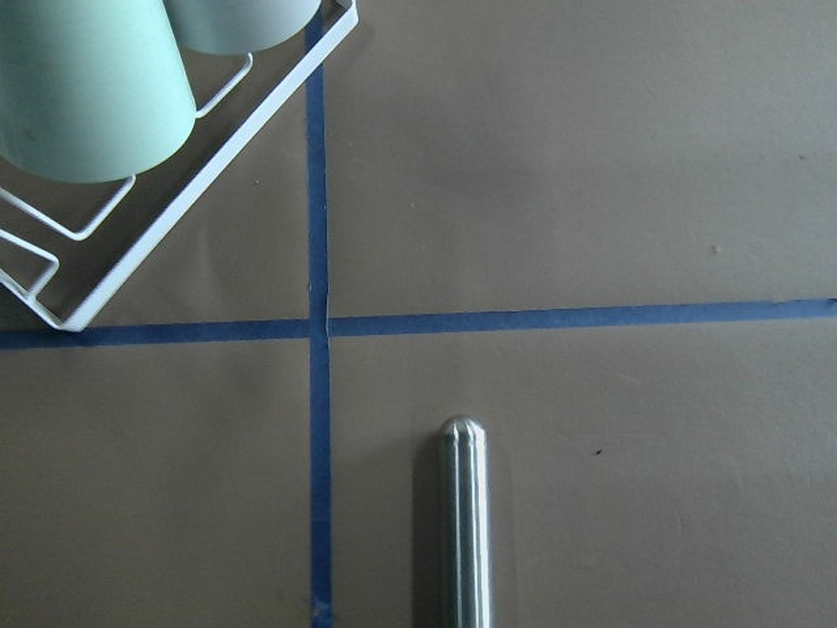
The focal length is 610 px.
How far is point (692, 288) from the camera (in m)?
0.312
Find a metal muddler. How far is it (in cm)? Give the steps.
Pixel: (466, 542)
Endpoints: (442, 523), (488, 522)
Size in the image = sqrt((488 - 442)^2 + (523 - 522)^2) = 46 px
Real size ≈ 2.1 cm
Depth = focal length * real size / size in the image = 610 * 2.1 / 46 = 27.8 cm
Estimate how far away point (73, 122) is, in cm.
20.7
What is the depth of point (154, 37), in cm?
21.2
